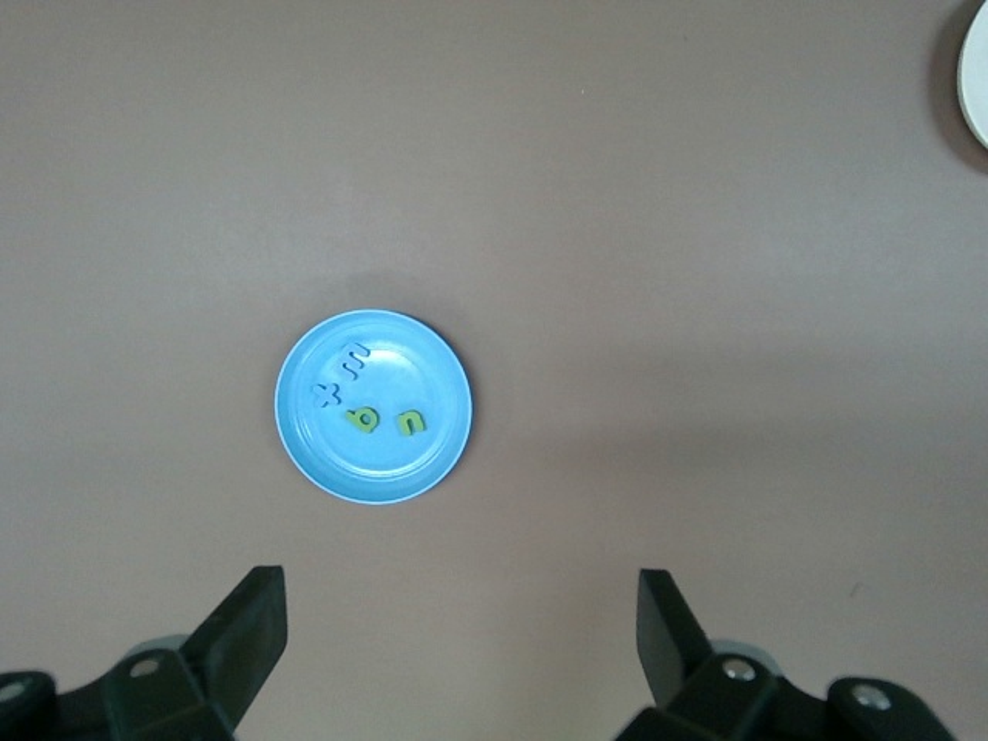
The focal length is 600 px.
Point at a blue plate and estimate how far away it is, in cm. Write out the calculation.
Location: (372, 392)
Endpoints: (275, 407), (471, 407)
Apparent size = 471 − 275 = 196 px
Real size ≈ 19.8 cm
Distance from the camera = focal length × real size ÷ apparent size = 600 × 19.8 ÷ 196 = 60.6 cm
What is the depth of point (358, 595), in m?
0.653
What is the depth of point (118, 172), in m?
0.598
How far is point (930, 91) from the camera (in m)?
0.581
